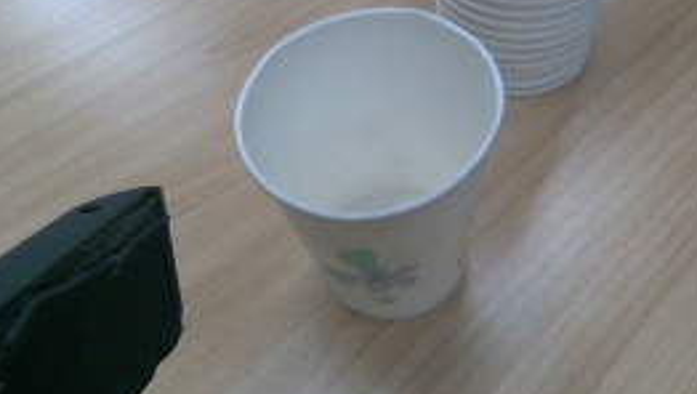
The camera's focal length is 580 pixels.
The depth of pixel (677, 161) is 22.0 cm.
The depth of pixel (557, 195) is 22.0 cm.
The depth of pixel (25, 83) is 30.4 cm.
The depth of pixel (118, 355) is 7.8 cm.
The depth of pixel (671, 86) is 24.4 cm.
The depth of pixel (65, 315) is 6.9 cm.
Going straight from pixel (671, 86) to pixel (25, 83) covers 30.6 cm.
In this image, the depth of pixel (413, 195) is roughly 22.8 cm.
